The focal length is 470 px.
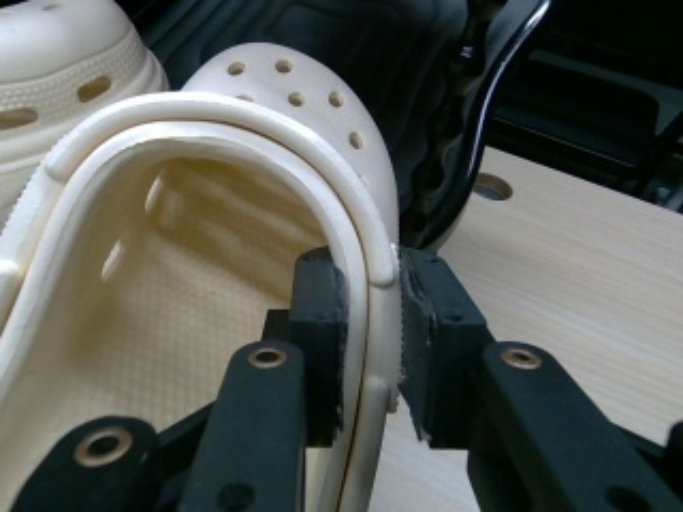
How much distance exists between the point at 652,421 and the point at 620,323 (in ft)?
0.28

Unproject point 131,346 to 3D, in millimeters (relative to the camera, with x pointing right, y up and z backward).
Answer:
(-75, -32, -162)

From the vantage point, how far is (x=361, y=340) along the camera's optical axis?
3.68 inches

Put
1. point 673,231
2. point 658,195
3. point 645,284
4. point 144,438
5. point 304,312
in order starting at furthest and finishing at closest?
point 658,195 > point 673,231 > point 645,284 > point 304,312 > point 144,438

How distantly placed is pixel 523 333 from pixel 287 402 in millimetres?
334

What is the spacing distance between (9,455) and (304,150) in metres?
0.10

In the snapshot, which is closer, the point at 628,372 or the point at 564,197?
the point at 628,372

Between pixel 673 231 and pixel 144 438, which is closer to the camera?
pixel 144 438

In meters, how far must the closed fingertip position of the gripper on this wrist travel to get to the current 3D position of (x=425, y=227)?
0.14

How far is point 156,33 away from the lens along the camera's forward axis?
333mm

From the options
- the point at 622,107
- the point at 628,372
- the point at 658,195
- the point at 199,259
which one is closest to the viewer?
the point at 199,259

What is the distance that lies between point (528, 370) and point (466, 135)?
23.1cm

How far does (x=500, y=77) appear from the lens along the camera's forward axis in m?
0.29

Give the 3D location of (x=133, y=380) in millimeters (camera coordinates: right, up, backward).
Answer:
(-72, -44, -159)

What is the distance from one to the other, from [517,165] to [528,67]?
93.7 centimetres

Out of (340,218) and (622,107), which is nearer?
(340,218)

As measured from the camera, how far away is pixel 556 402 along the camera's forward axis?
0.204 ft

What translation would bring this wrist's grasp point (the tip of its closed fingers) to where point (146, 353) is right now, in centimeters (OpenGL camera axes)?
(-7.5, -2.8, -5.1)

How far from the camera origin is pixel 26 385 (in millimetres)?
105

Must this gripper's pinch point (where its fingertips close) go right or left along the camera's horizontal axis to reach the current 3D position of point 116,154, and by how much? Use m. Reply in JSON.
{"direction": "left", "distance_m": 0.052}

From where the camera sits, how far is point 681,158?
5.147 feet

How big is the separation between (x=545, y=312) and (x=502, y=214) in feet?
0.41

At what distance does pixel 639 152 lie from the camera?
109.0 cm

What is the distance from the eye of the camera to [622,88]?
129.7cm

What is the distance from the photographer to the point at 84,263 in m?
0.12

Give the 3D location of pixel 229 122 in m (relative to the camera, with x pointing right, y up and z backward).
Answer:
(-0.023, 0.028, -0.096)

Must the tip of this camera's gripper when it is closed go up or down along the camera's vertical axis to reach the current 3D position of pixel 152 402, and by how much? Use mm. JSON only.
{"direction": "down", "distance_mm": 45}
